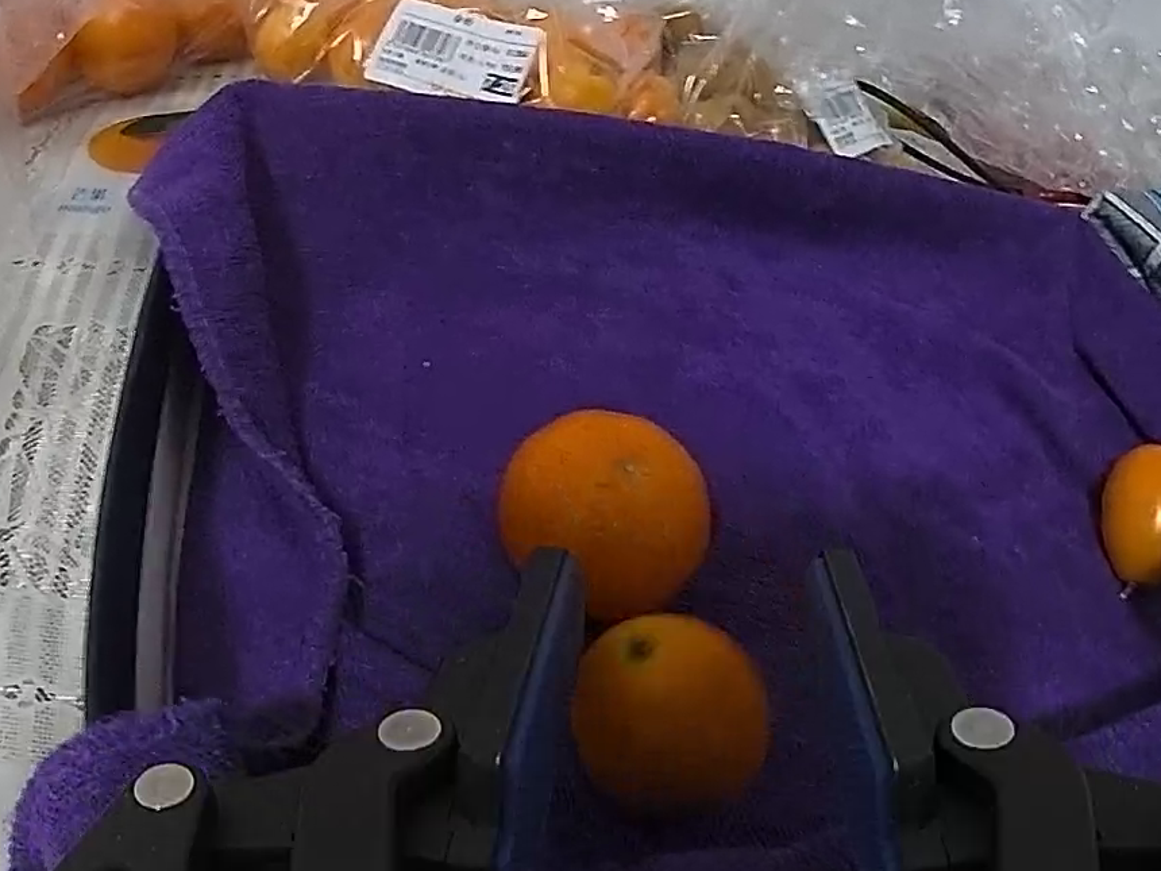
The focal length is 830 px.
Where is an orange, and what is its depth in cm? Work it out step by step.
Pixel: (605, 486)
Opposite edges: (517, 449), (697, 569)
Size in the image = sqrt((697 - 517)**2 + (569 - 449)**2) = 216 px
Real size ~ 4.0 cm
Depth = focal length * real size / size in the image = 830 * 4.0 / 216 = 15.4 cm
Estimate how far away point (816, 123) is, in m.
0.32
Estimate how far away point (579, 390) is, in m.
0.20
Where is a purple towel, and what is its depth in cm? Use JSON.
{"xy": [911, 370], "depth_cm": 25.4}
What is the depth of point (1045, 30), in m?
0.41
